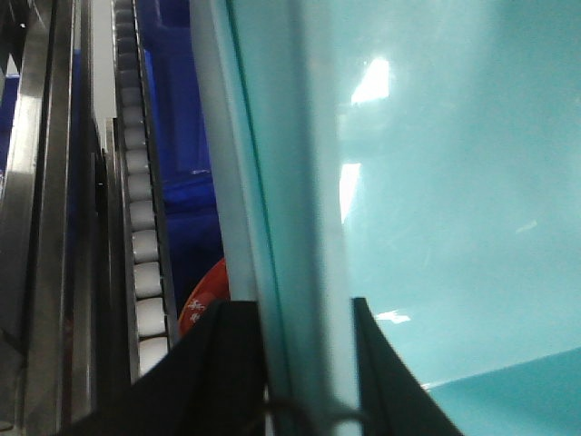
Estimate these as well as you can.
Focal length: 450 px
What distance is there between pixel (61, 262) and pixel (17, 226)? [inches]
Straight line: 1.8 inches.
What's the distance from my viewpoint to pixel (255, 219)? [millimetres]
I'd say 93 millimetres.
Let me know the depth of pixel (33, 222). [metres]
Estimated at 0.375 metres.
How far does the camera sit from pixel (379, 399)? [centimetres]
7.0 centimetres, roughly.
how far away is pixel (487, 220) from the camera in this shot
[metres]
Approximately 0.212 metres.
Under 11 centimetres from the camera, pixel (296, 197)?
yes
